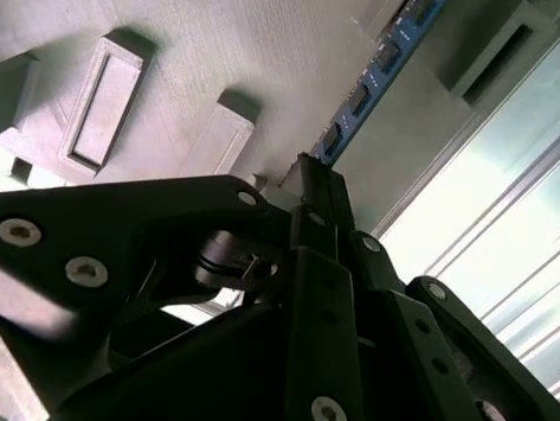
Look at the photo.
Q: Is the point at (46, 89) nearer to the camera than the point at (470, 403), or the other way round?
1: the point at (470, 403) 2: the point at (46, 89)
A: 1: the point at (470, 403)
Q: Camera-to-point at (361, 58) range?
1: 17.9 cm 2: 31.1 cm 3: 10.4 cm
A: 1: 17.9 cm
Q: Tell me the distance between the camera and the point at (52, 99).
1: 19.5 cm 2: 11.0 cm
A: 1: 19.5 cm
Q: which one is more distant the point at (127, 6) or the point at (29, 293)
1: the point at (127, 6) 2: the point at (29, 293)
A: 1: the point at (127, 6)
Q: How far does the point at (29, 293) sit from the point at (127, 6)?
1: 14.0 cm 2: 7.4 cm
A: 1: 14.0 cm
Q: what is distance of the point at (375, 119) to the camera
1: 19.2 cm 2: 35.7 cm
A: 1: 19.2 cm
